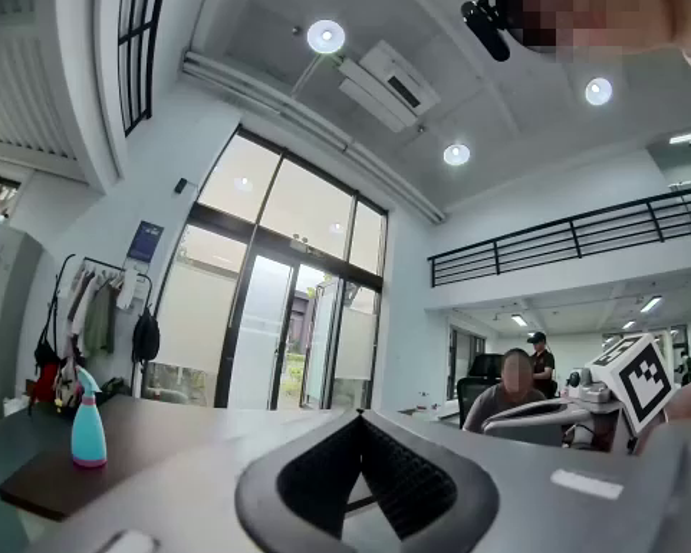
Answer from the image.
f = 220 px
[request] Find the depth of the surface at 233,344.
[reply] 2.45 metres
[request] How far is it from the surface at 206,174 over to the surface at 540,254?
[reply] 5.12 metres
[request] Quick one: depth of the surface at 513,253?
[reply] 3.29 metres
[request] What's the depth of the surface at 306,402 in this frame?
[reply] 3.20 metres
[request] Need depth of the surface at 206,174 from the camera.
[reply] 2.51 metres
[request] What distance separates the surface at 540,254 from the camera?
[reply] 2.87 metres
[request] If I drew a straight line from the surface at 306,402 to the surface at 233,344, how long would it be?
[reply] 1.65 metres
